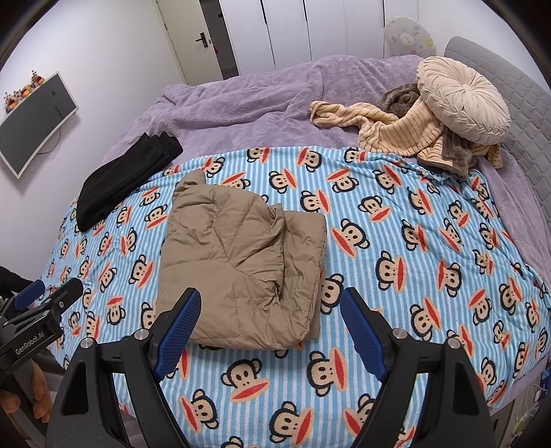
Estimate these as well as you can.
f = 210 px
<question>What's the distance from my viewpoint to pixel (276, 255) in inches?</question>
<answer>12.8 inches</answer>
<question>Need depth of pixel (404, 206) from the camera. Measure in inches.</question>
<answer>16.9 inches</answer>
<question>Report the point-to-point distance between pixel (404, 206) and pixel (415, 352). Measure in inches.</question>
<answer>18.4 inches</answer>
<question>Which has the larger depth value, pixel (301, 93) or pixel (257, 401)?</question>
<answer>Pixel (301, 93)</answer>
<question>Estimate depth: pixel (230, 365). Measure in inches.</question>
<answer>12.3 inches</answer>
<question>Is pixel (228, 94) or is pixel (415, 352) the farther one from the camera?</question>
<answer>Pixel (228, 94)</answer>
